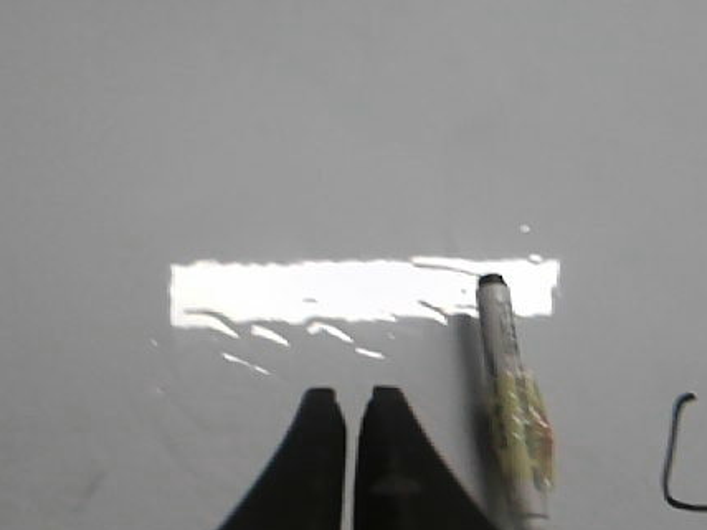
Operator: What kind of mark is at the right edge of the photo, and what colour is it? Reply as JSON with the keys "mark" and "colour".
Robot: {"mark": "curved line", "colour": "black"}
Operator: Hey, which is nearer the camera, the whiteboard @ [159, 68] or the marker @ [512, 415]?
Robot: marker
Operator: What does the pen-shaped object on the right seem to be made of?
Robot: Probably plastic
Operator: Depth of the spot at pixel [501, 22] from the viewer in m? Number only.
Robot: 0.496
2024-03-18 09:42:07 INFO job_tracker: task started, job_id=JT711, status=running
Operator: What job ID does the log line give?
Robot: JT711
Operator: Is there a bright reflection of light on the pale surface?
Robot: Yes, a bright band of light is reflected on it.
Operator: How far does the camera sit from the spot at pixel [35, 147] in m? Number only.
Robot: 0.391
